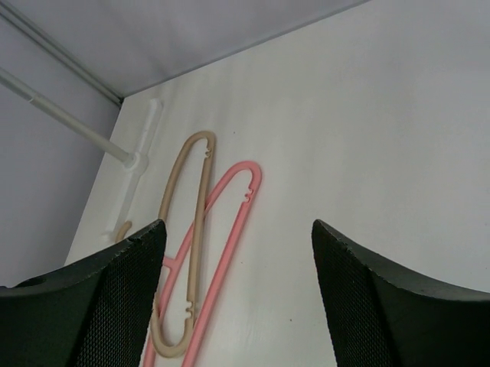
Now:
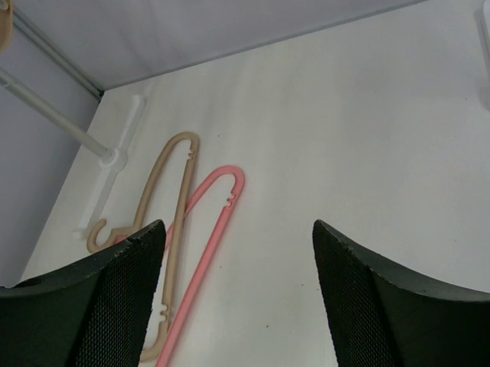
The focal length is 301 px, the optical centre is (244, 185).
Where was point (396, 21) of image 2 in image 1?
out of view
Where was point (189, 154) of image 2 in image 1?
[206, 153]
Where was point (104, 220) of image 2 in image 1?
[129, 222]
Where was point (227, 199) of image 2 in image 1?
[245, 195]
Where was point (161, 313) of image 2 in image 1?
[186, 310]
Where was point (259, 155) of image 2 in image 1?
[275, 149]
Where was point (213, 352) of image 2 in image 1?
[239, 347]
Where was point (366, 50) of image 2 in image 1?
[380, 32]
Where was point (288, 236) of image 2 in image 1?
[308, 229]
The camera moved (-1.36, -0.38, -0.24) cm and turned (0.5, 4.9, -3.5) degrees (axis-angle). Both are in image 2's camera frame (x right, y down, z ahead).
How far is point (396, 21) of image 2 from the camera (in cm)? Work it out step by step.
Same point in image 1: out of view, so can't triangulate
Depth by eye: about 54.6 cm
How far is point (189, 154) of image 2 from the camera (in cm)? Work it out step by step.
Same point in image 1: (206, 153)
Lens distortion: small
Without the rotation = (206, 153) rotated by (-0.5, -4.9, 3.5) degrees = (182, 152)
Disparity in x = 182 - 189 = -7 px, too small to triangulate
Depth by eye: about 59.1 cm
